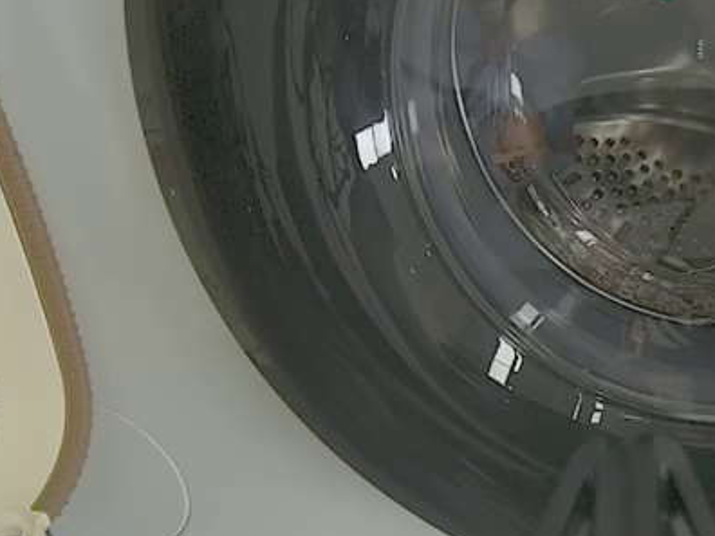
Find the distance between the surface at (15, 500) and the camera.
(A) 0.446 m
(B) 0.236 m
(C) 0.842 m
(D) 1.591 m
A
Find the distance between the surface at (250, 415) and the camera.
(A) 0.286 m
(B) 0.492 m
B
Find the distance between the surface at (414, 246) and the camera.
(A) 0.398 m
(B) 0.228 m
A
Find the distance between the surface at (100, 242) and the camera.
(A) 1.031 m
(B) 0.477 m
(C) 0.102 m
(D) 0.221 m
B
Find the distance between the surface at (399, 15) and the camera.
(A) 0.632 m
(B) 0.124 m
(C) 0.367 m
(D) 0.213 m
C
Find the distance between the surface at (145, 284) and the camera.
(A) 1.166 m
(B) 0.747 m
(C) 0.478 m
C
